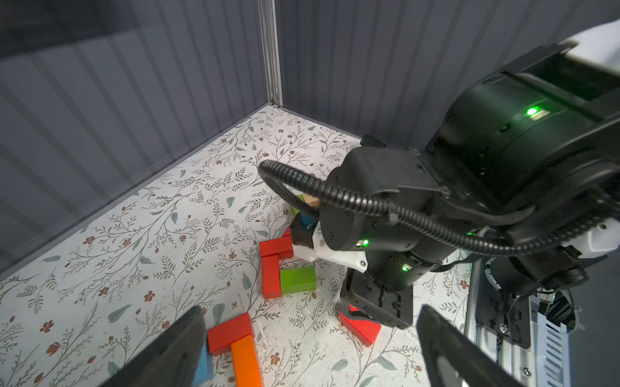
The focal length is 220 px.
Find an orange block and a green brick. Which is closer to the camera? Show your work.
Orange block: at (248, 366), depth ≈ 28.7 cm
Green brick: at (298, 280), depth ≈ 36.1 cm
Compare the depths: 28.7 < 36.1
Closer: orange block
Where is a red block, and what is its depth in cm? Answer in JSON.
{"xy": [222, 335], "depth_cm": 30.9}
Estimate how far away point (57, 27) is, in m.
0.352
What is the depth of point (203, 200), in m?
0.504
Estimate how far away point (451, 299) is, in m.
0.375
